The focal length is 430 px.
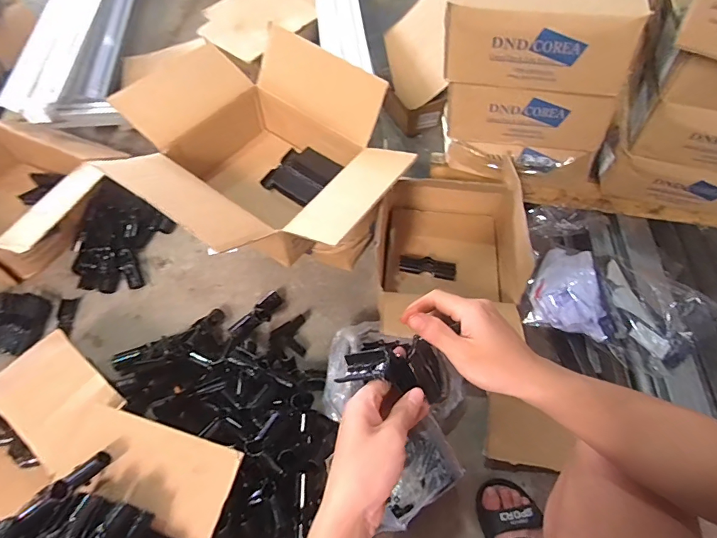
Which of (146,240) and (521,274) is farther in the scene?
(146,240)

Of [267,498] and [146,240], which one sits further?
[146,240]

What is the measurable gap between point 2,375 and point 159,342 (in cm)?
24.5

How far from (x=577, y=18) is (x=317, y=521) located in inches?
29.11

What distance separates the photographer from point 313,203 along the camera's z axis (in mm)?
850

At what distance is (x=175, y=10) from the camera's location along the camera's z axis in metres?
1.70

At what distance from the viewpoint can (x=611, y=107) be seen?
76.5cm

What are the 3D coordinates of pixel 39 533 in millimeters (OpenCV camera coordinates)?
(-443, 371, 647)

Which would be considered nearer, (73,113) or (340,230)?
(340,230)

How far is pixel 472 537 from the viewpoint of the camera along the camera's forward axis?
738mm

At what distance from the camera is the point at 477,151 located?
92.6 centimetres

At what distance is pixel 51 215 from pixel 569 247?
113.9 centimetres

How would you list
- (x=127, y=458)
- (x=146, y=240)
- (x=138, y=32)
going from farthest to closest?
1. (x=138, y=32)
2. (x=146, y=240)
3. (x=127, y=458)

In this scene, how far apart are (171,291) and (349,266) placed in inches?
16.27

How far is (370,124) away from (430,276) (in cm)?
35.9

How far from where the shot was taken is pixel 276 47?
3.102 ft

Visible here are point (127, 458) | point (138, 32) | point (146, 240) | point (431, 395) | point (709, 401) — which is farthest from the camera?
point (138, 32)

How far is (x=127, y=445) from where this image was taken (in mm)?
700

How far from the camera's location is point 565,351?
0.91 metres

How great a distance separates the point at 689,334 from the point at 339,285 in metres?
0.76

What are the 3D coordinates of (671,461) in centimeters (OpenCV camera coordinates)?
(27.9, 17.1, 35.7)

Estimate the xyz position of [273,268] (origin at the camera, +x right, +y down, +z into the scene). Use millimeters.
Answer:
(-199, -2, 1053)

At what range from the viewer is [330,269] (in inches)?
41.80
